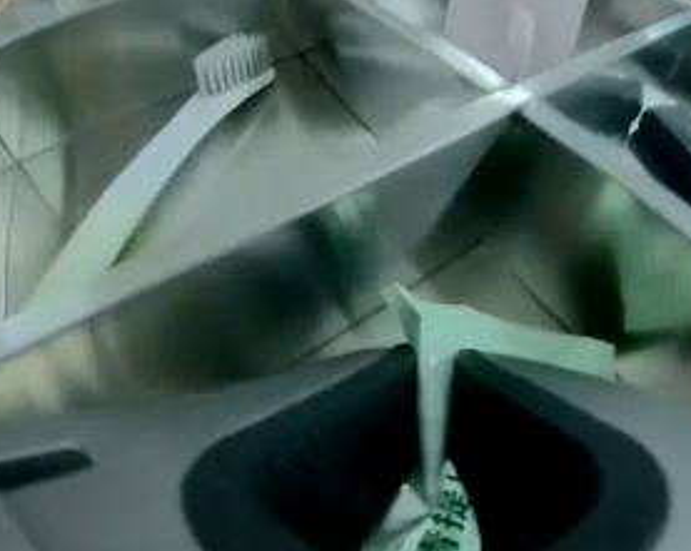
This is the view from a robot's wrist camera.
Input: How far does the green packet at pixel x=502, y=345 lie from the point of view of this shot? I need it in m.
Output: About 0.11 m
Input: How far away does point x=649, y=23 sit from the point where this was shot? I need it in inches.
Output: About 7 in
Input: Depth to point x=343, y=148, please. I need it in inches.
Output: About 9 in
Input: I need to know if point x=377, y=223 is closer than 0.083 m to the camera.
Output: No
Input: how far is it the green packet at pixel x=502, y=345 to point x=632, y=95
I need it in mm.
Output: About 180 mm
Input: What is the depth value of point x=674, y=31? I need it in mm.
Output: About 131 mm
